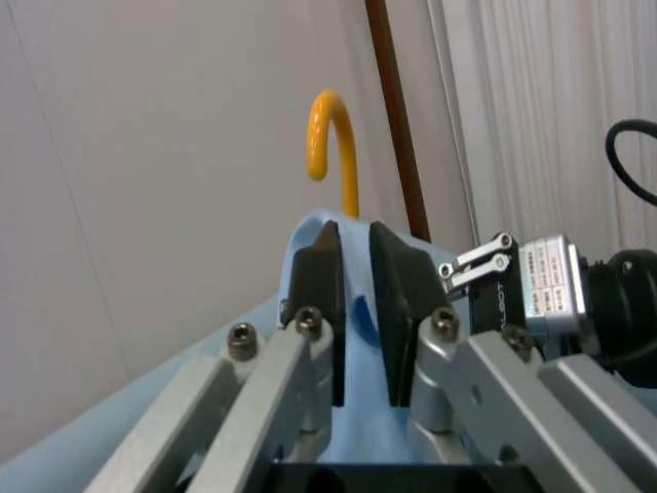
- Tell me the distance between the camera and point (563, 190). Roughly is fine. Don't use digits.
- One hundred centimetres
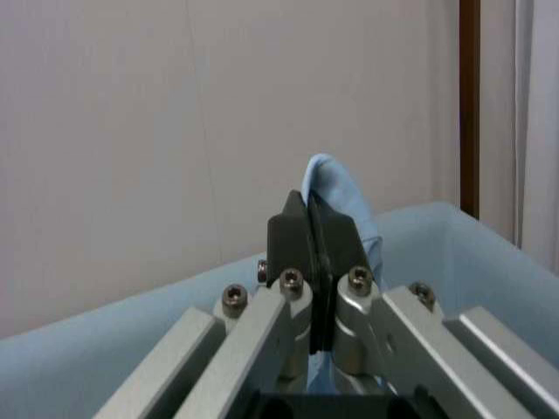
- Tell me the distance between the camera and point (452, 128). Roughly is fine. Don't use digits.
- Eighty-seven centimetres
